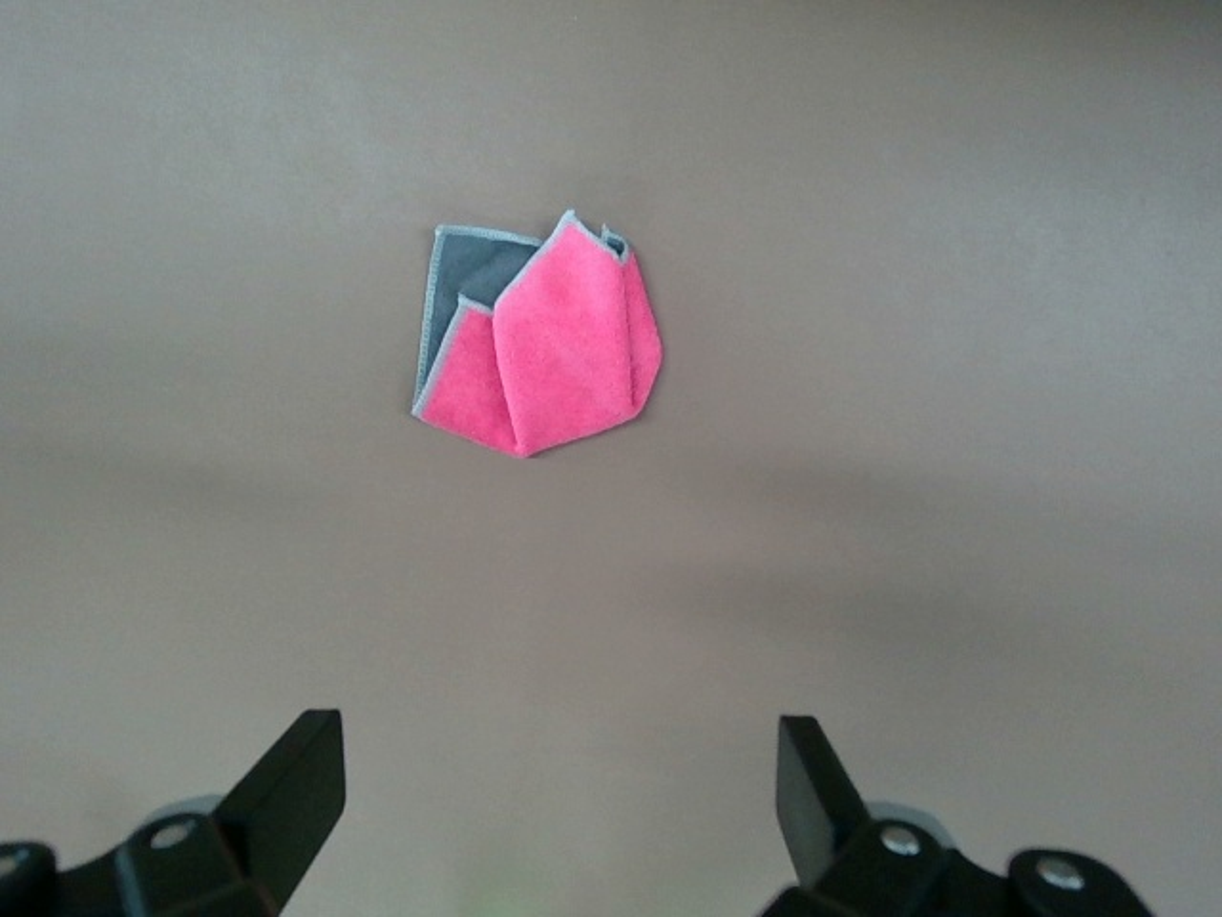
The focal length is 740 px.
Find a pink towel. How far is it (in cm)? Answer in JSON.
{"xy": [541, 348], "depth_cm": 50.0}
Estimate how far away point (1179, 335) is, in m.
0.515
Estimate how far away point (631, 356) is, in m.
0.503
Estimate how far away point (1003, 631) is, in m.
0.568
